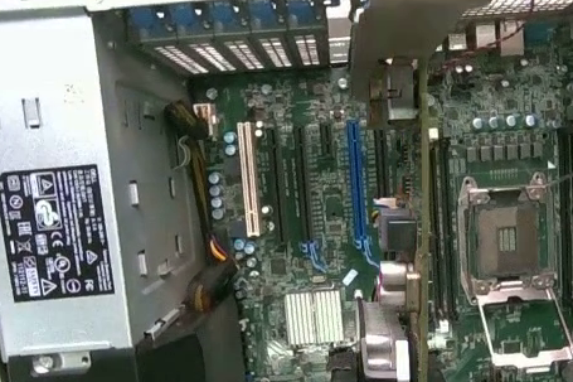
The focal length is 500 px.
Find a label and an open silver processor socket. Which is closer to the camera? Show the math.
Label: at (57, 231), depth ≈ 24.1 cm
Open silver processor socket: at (508, 242), depth ≈ 39.4 cm
Compare the depths: 24.1 < 39.4
Answer: label
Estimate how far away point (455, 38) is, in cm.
36.4
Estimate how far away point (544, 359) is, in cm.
35.4
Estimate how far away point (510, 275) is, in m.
0.395
